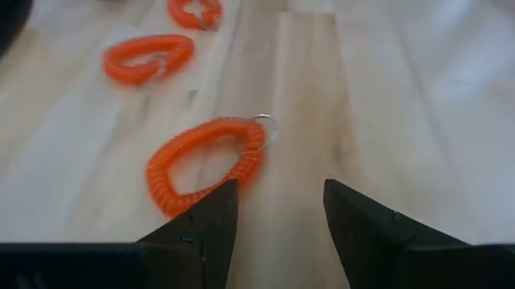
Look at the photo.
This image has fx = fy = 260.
Relative to my gripper, is the red spring keychain located at [244, 128] on the left or the right?
[1] right
[2] left
Answer:
[2]
Homework: in the wrist camera image, how far above or below the gripper axis is the red spring keychain located at [244, 128]?
Answer:
up 0.7 in
